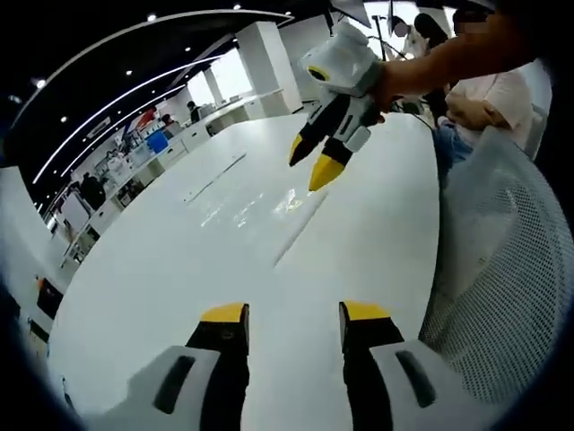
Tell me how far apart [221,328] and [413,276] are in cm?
22.1

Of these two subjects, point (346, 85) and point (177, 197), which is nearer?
point (346, 85)

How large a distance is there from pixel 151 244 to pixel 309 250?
43.4 cm

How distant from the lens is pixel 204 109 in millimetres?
3421

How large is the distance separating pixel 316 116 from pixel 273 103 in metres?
4.028

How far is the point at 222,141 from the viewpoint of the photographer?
37.37 inches

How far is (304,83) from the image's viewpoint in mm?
4084

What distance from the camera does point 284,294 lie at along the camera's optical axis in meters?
0.231

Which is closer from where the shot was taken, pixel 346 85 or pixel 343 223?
pixel 346 85

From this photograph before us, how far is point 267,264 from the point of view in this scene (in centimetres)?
27.5

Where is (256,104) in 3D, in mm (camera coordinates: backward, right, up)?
(-2988, -657, 2059)

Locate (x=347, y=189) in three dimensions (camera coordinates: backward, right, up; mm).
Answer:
(-349, 104, 53)

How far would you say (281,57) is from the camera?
3210mm

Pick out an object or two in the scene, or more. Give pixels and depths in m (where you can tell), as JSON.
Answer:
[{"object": "worktop", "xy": [179, 269], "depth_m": 0.313}, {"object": "bag", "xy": [269, 210], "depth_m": 0.368}, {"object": "mesh chair", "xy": [502, 269]}]

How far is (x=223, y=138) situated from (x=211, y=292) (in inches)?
38.46

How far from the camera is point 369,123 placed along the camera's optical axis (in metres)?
0.200

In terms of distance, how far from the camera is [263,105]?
3313 millimetres

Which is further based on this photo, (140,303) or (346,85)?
(140,303)
